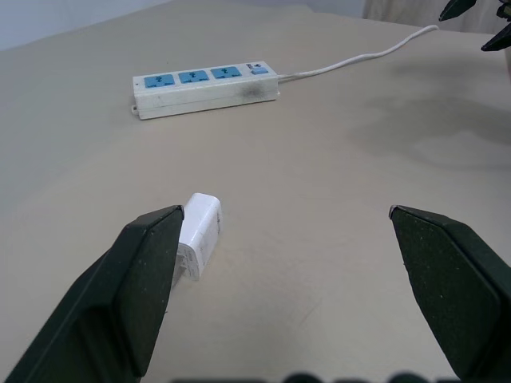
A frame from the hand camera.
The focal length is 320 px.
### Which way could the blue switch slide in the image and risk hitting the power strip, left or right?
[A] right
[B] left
B

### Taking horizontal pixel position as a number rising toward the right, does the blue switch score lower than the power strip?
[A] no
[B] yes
A

